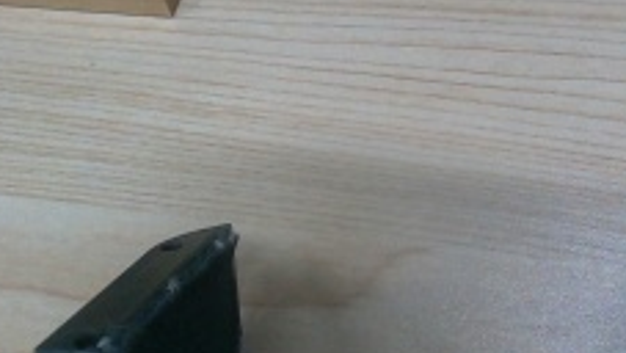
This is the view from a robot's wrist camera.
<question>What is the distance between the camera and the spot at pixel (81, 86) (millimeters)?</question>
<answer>~142 mm.</answer>
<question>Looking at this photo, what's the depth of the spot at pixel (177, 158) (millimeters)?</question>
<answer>~128 mm.</answer>
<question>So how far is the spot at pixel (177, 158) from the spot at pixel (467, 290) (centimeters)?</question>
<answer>~6.4 cm.</answer>
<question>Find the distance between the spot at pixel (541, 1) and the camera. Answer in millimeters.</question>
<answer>~140 mm.</answer>
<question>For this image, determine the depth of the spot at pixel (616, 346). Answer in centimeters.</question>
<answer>~9.4 cm.</answer>
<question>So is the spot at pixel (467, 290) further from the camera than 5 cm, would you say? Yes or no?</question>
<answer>Yes.</answer>
